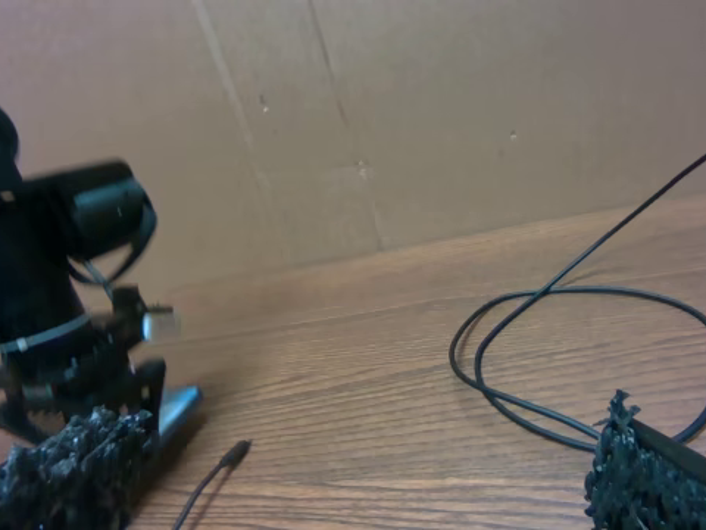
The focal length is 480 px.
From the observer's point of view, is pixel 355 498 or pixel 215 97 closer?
pixel 355 498

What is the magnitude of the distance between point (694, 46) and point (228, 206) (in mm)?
589

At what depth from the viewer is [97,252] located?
35.6cm

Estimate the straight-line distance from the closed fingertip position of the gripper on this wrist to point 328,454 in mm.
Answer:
280

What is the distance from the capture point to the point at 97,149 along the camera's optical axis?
0.700 m

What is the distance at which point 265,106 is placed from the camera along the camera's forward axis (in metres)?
0.611

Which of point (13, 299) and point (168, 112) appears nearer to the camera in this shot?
point (13, 299)

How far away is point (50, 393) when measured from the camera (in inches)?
12.62

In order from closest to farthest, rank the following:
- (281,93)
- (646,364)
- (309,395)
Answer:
(646,364) < (309,395) < (281,93)

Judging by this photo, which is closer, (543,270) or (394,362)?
(394,362)

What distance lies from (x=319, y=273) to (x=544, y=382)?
372 mm

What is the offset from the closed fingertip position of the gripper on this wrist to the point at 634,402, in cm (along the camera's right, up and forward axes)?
(18.3, -5.6, 21.2)

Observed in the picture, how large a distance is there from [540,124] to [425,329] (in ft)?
0.918

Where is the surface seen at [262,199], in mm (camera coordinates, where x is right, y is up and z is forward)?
(-126, 92, 673)

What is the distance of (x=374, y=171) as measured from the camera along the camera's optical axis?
2.020 feet

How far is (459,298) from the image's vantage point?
0.489 meters

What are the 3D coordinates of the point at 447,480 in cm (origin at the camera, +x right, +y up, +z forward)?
(6.1, -13.7, 30.2)

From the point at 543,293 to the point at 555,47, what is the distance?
270 mm

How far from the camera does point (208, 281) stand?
2.496 ft

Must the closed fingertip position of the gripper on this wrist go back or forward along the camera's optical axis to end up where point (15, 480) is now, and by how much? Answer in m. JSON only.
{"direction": "back", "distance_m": 0.029}

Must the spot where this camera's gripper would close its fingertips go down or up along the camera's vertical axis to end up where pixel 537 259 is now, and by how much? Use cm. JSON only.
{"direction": "up", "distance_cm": 4.0}

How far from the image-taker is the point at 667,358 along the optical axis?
13.02 inches

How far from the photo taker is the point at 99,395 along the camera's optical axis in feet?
1.066

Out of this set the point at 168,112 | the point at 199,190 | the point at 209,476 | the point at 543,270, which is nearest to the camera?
the point at 209,476

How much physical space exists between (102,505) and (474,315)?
40.2 centimetres

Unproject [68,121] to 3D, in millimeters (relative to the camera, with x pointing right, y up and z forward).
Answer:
(-405, 205, 690)

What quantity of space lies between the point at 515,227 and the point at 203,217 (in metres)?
0.440
